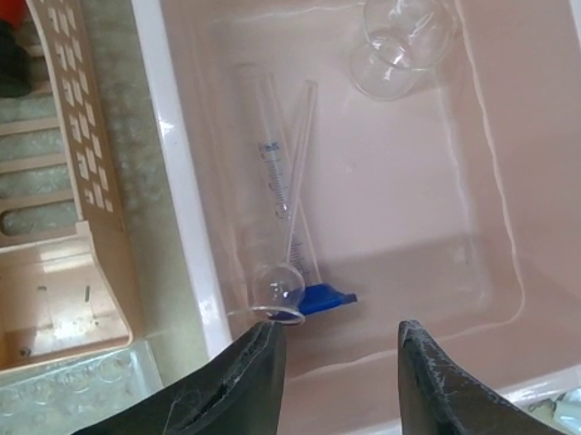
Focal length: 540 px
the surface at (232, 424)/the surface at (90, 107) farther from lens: the surface at (90, 107)
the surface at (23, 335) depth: 36 cm
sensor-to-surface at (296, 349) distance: 36 cm
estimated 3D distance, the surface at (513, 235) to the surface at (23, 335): 32 cm
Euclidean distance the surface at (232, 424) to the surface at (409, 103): 34 cm
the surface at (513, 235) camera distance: 34 cm
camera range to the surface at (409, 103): 39 cm
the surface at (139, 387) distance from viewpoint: 36 cm
